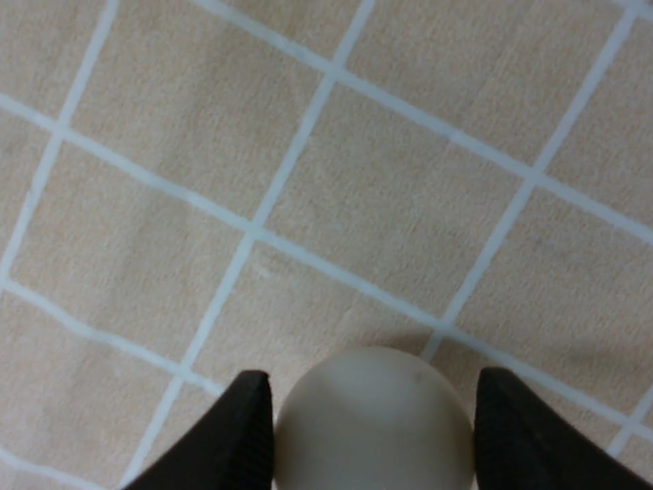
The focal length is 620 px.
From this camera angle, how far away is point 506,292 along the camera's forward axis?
0.445 ft

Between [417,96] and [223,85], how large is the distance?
0.042m

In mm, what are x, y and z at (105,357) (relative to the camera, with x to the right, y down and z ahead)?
(-52, 27, 148)

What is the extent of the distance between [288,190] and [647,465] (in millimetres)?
104

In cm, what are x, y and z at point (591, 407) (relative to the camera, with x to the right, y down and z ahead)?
(6.0, 3.7, 13.8)

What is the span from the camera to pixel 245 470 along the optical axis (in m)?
0.094

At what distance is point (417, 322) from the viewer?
0.139 meters

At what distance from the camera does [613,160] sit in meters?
0.129

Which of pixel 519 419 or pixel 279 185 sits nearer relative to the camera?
pixel 519 419

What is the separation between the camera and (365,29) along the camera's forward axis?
0.130m

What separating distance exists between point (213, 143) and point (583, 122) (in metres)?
0.079

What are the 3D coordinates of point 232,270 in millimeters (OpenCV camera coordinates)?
(-21, 6, 141)

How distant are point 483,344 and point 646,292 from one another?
37mm

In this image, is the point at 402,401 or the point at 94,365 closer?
the point at 402,401

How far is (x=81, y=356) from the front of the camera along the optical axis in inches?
5.84

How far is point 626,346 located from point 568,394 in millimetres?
17

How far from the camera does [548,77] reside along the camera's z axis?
0.127 m

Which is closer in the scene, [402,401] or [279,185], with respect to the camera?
[402,401]

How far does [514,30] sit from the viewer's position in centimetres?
12.7

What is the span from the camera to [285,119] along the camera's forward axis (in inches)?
5.29
